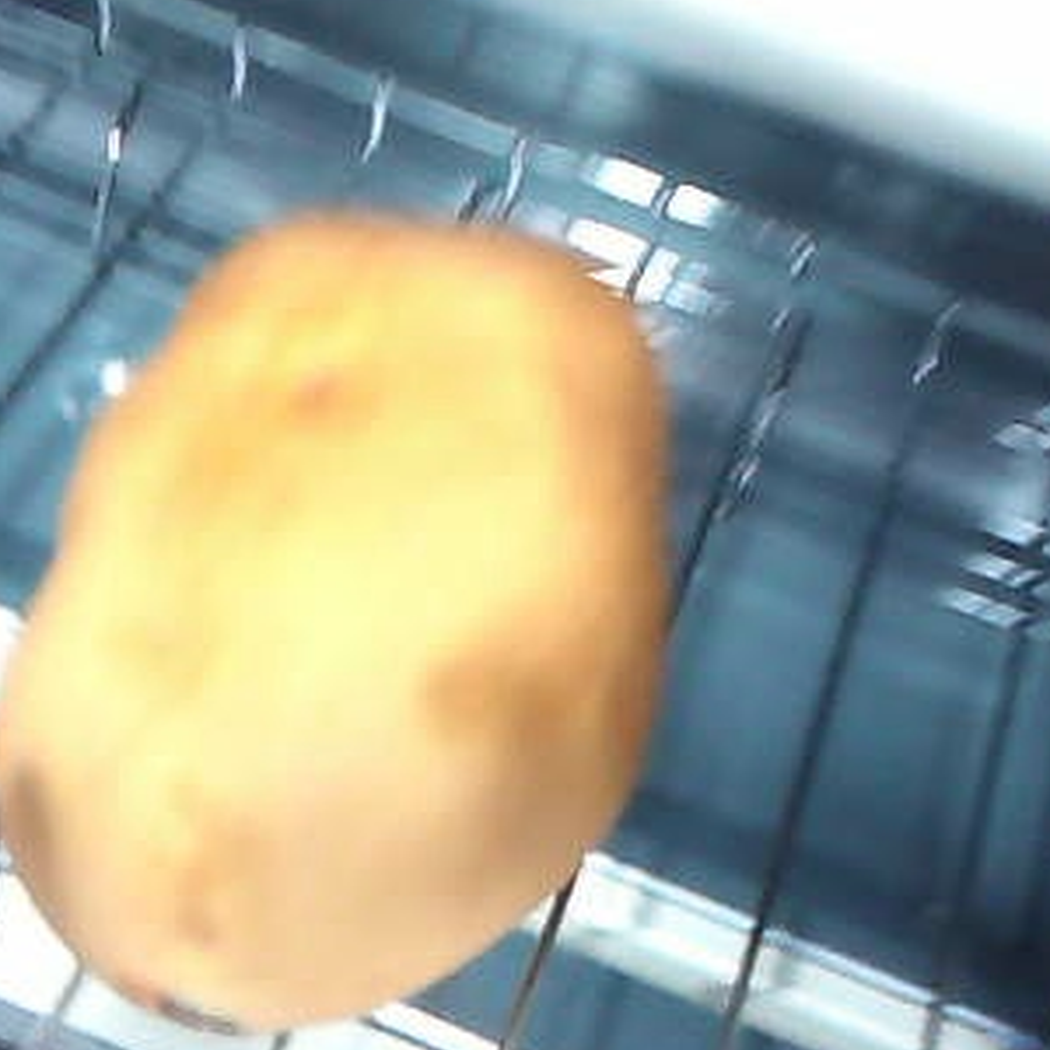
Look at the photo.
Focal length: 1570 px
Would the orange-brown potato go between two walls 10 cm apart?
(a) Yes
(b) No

a

